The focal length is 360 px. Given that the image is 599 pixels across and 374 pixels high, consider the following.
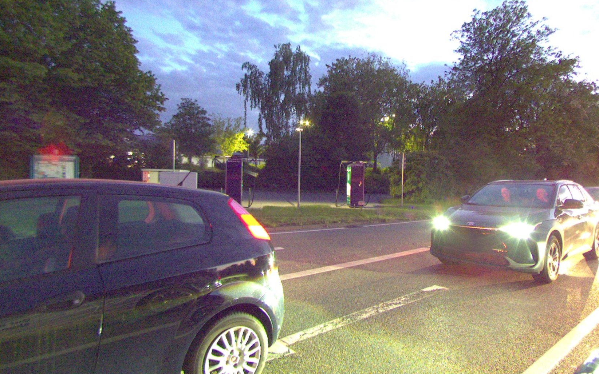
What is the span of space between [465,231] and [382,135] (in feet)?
119

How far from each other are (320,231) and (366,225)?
2387 mm

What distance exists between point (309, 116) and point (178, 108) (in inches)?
849

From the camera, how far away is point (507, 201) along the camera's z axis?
6.95 metres

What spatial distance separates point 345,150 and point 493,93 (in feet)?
46.1

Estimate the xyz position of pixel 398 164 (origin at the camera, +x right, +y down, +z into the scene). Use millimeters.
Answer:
(6646, -1455, 24091)

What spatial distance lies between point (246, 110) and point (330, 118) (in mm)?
8300

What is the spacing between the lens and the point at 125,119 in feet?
72.0

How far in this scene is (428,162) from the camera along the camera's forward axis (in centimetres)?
2444

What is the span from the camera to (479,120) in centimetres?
3285

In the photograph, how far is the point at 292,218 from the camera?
13.2m

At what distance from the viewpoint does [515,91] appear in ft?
105

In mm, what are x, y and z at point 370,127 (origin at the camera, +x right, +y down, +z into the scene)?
(7164, -5749, 36188)

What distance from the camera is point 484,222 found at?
223 inches

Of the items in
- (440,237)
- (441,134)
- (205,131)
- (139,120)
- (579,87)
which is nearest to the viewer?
(440,237)

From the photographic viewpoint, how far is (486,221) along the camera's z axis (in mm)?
5650

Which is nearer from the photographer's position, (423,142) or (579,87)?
(579,87)

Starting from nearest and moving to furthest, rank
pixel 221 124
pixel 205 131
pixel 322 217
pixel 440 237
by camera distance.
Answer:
pixel 440 237 → pixel 322 217 → pixel 205 131 → pixel 221 124

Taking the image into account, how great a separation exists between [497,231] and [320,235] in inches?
207

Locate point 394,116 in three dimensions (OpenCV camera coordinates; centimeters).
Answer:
(1165, -833, 4384)

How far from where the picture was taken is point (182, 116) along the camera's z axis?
4559 cm

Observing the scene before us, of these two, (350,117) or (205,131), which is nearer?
(350,117)

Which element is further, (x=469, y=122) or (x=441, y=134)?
(x=441, y=134)
